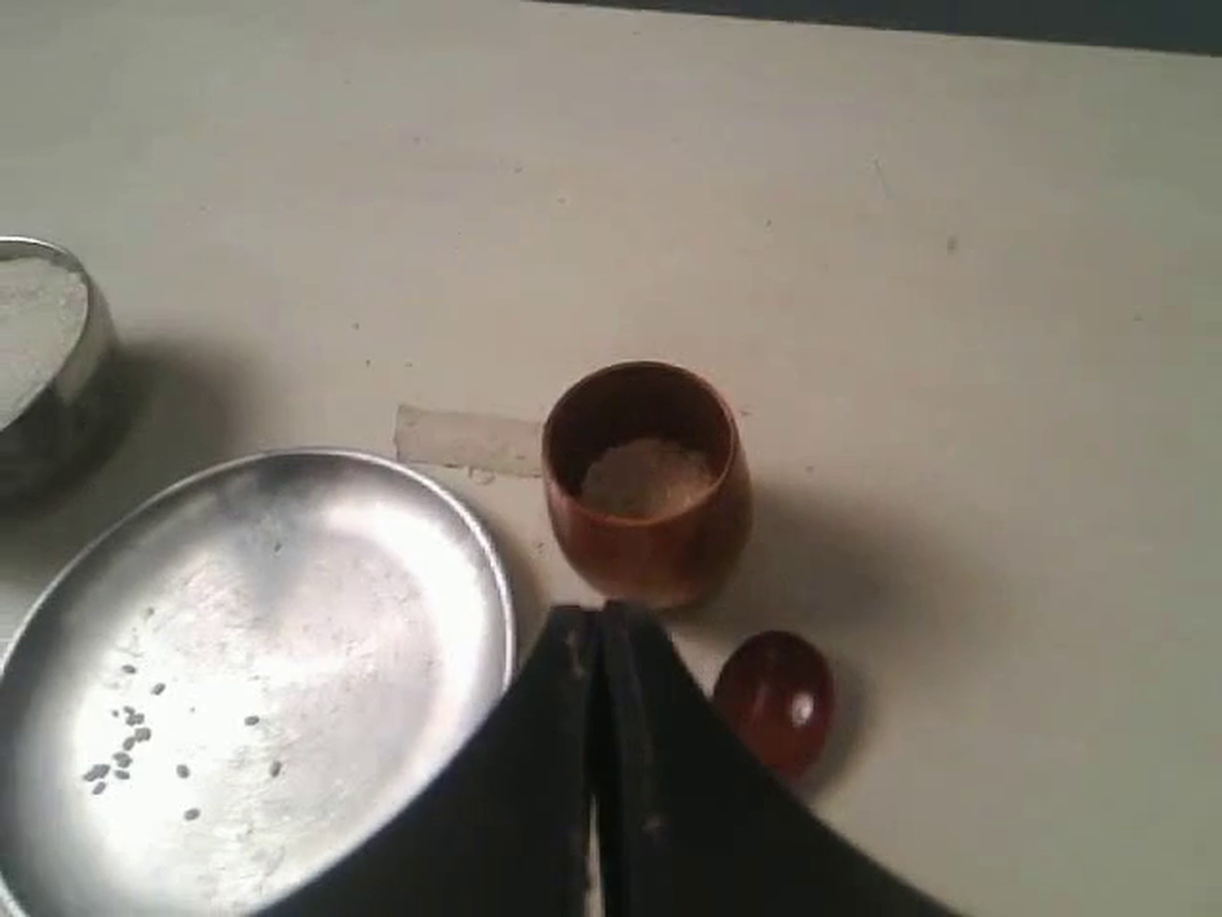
To fit around the bowl near (663, 554), the fingers should spread seven centimetres.
In the real scene, the bowl near (663, 554) and the plate near (243, 679) are separated by eighteen centimetres, point to point.
Depth-wise, of the plate and the bowl near (663, 554), the nearer is the bowl.
